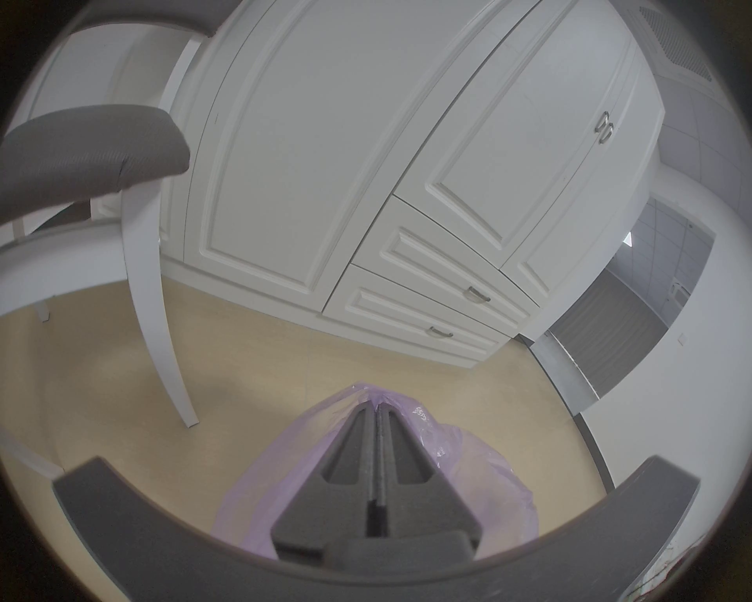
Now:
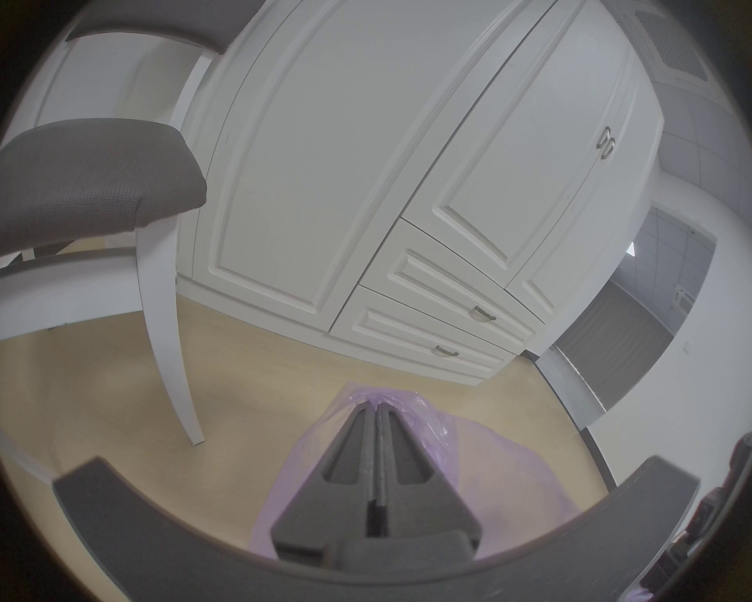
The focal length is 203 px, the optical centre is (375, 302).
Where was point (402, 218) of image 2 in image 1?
[394, 195]
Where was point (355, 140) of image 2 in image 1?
[345, 116]
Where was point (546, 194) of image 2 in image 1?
[542, 174]
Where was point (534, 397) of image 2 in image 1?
[528, 381]
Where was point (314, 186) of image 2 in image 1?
[304, 163]
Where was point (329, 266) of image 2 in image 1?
[321, 245]
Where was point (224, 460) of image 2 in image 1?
[218, 442]
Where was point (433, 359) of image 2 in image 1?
[427, 340]
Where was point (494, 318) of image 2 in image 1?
[488, 299]
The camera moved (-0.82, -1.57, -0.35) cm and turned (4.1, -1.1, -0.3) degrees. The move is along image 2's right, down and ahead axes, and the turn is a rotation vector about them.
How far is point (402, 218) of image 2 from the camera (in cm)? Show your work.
Match in image 1: (394, 195)
Lens distortion: too large to triangulate
Estimated depth ≈ 40.8 cm
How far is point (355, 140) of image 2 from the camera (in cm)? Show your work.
Match in image 1: (345, 116)
Lens distortion: too large to triangulate
Estimated depth ≈ 30.8 cm
